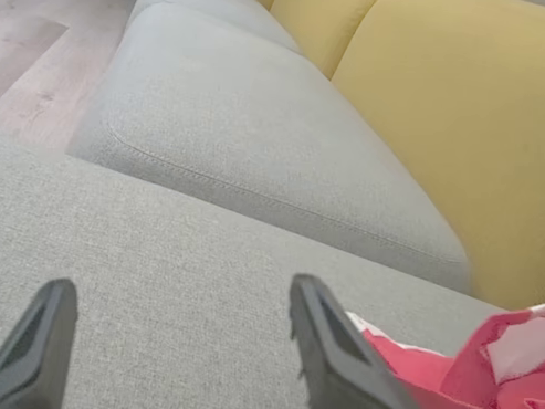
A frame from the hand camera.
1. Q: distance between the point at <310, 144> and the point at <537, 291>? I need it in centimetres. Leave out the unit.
35
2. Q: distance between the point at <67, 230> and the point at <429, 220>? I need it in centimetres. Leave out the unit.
59
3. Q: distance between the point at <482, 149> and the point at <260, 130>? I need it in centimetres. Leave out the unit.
39
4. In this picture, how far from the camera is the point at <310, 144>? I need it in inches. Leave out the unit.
31
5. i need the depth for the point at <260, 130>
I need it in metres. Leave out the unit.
0.76
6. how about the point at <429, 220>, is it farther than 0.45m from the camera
yes
